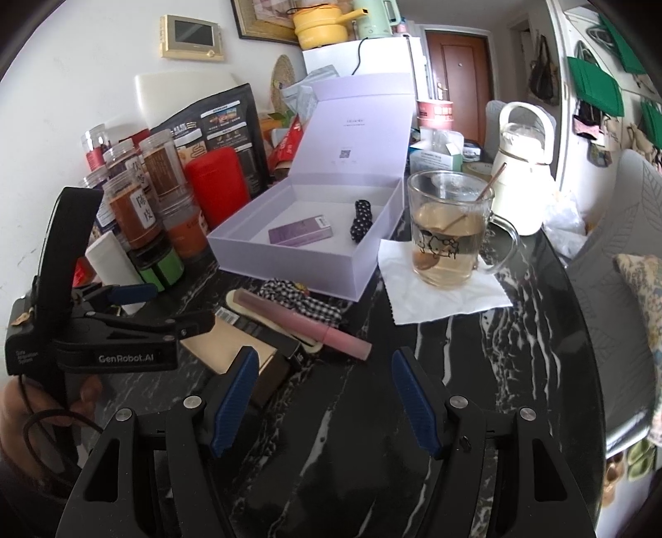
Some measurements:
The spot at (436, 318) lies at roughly 22.9 cm from the camera.
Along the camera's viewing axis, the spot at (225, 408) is 7.4 cm out.
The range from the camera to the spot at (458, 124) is 282.3 cm.
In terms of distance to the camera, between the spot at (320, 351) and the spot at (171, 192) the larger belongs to the spot at (171, 192).
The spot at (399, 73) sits 35.4 cm from the camera.
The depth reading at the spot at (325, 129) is 44.9 cm.
